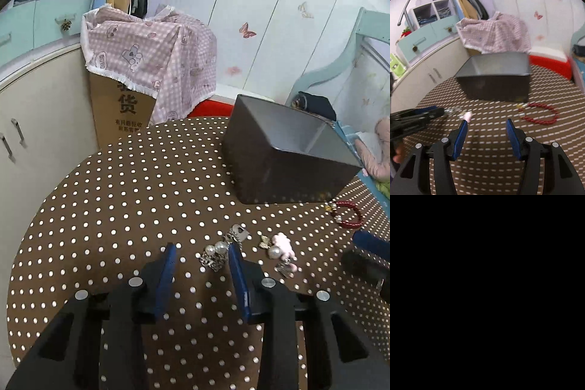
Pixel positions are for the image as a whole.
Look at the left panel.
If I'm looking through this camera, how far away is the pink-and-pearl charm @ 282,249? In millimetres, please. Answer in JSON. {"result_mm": 140}
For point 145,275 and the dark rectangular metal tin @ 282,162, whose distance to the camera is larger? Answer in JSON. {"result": "dark rectangular metal tin @ 282,162"}
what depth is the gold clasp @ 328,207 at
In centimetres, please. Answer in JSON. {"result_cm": 19.1}
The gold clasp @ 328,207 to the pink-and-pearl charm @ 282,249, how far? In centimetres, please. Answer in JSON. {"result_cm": 11.2}
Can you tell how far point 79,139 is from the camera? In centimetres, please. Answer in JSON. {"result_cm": 80.8}
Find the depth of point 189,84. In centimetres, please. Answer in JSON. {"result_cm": 78.8}
